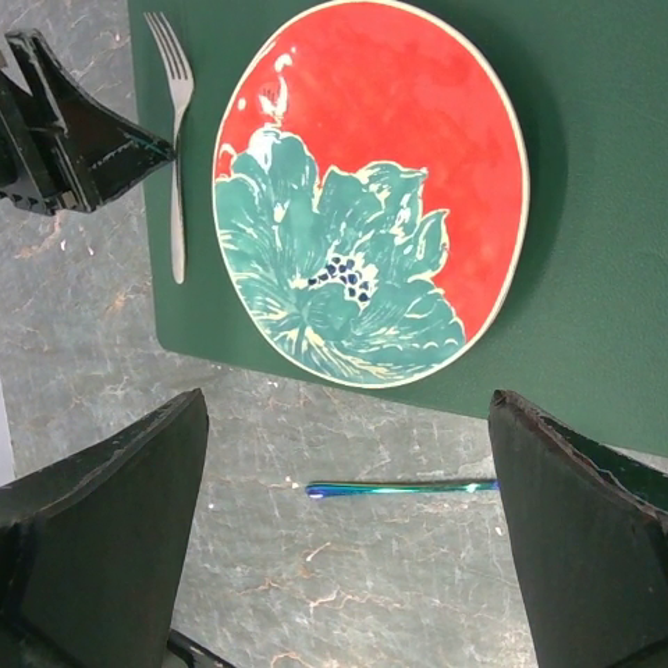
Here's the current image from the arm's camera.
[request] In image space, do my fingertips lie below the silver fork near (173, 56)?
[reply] Yes
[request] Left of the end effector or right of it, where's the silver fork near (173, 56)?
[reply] Left
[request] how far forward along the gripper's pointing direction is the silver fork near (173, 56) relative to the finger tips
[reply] About 35.8 cm
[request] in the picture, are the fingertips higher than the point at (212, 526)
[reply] Yes
